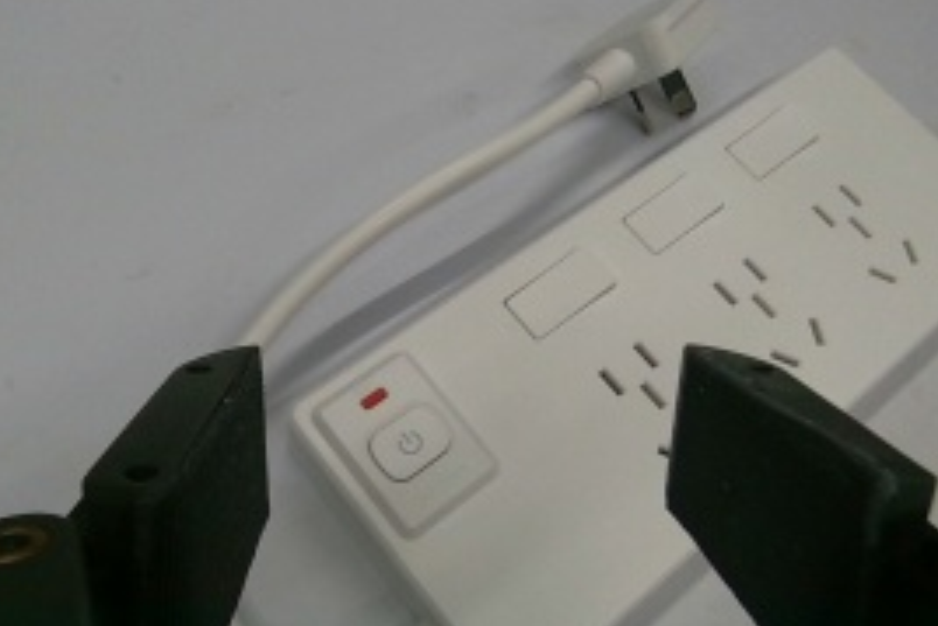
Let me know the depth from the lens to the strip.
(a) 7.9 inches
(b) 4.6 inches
a
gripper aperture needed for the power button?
0.7 inches
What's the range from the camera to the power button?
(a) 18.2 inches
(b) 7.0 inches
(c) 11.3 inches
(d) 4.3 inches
b
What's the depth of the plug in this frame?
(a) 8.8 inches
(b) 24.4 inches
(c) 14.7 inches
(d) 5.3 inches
a
